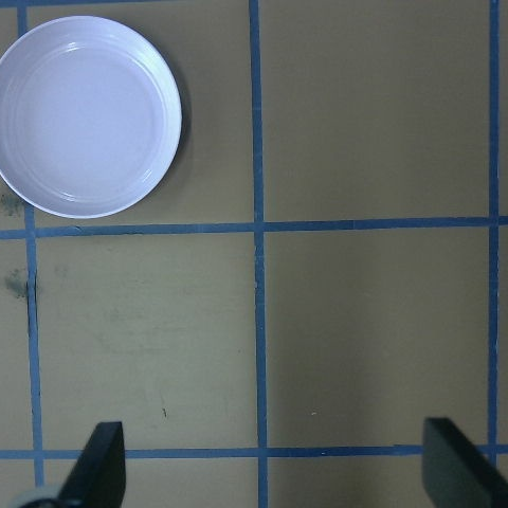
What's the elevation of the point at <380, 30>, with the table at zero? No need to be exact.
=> Approximately 0 centimetres.
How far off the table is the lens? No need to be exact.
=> Approximately 51 centimetres.
